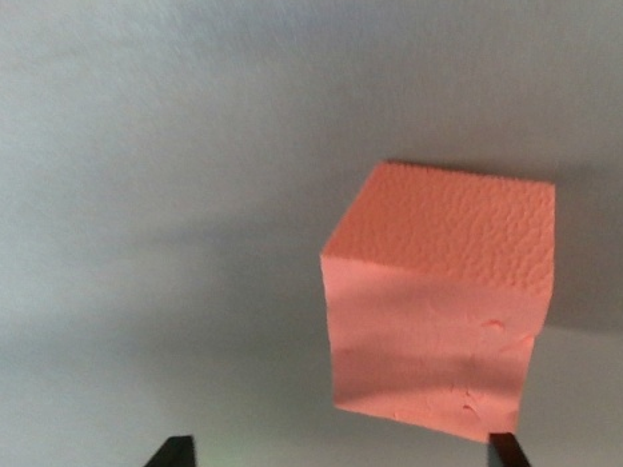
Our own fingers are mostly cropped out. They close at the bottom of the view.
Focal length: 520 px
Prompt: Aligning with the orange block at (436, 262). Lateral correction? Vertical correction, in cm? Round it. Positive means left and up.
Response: [-3, +6]

